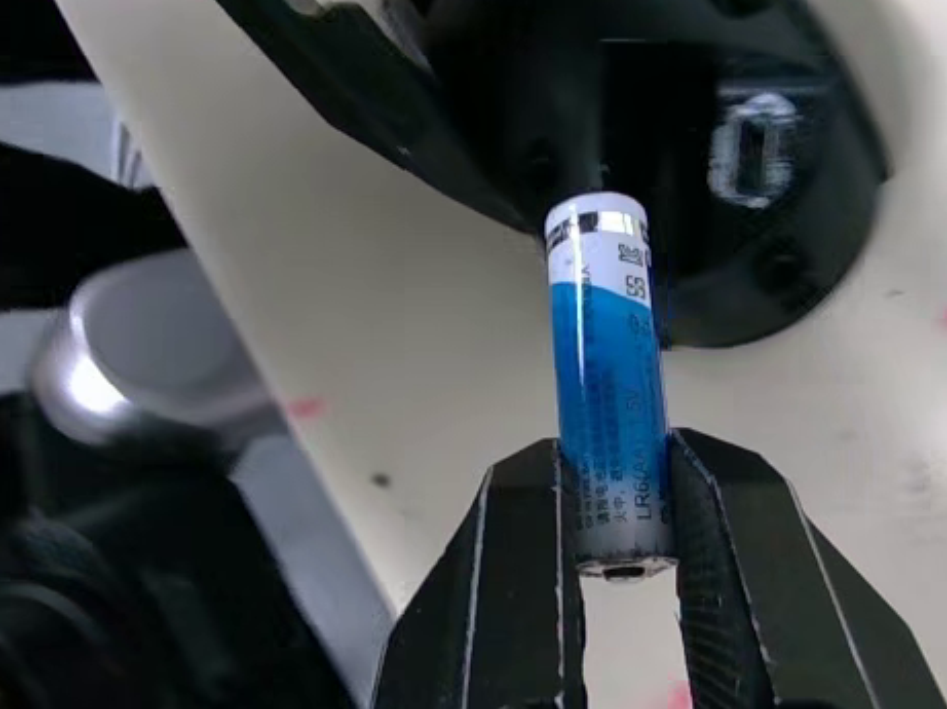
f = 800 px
Width of the battery located at [607, 377] please. [centimeters]
1.3 cm
From the camera, how far is the battery located at [607, 377] in centimeters?
9.7 cm
